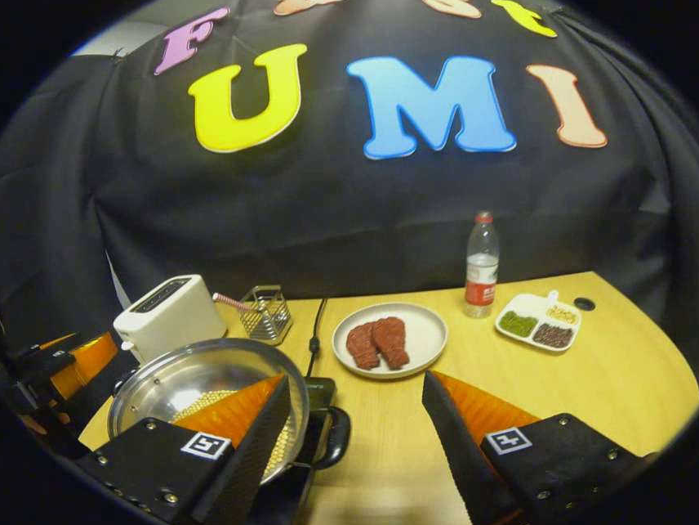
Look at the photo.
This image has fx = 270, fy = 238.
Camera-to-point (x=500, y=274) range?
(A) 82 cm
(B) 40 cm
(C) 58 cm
C
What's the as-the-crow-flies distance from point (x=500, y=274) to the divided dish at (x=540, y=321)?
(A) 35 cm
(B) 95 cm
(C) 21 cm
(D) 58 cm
C
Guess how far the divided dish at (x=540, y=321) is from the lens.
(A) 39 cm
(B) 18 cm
A
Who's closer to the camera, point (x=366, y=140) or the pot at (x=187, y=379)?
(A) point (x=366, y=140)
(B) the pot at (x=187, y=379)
B
